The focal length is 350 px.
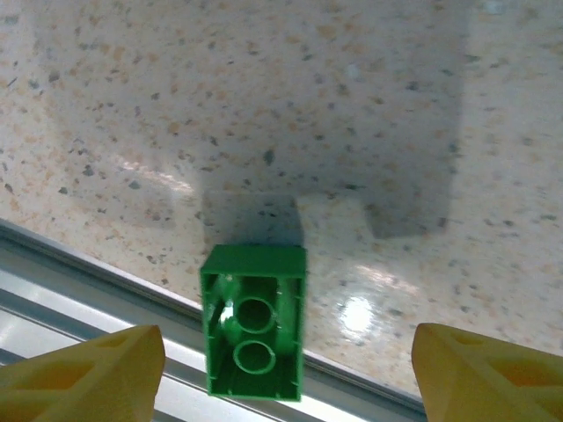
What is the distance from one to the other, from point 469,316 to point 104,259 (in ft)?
0.444

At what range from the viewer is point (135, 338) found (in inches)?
3.17

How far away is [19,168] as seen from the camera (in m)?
0.118

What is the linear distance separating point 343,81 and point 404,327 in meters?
0.090

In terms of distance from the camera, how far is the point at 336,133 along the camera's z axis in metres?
0.108

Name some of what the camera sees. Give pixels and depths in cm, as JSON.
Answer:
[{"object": "metal rail", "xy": [87, 298], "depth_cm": 13.2}]

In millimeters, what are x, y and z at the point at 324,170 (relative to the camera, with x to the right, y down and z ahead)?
(13, -14, 112)

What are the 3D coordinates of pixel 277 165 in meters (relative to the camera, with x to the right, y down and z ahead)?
(-0.002, -0.016, 0.112)

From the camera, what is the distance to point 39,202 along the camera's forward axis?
0.122m

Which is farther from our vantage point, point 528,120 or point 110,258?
point 110,258

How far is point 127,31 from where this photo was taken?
102 mm

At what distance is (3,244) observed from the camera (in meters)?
0.131

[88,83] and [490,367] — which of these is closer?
[490,367]

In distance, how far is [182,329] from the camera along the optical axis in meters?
0.137

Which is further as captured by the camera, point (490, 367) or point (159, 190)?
point (159, 190)

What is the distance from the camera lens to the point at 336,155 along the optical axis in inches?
4.32

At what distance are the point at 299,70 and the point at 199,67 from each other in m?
0.031

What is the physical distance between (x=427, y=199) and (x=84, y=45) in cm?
11.8
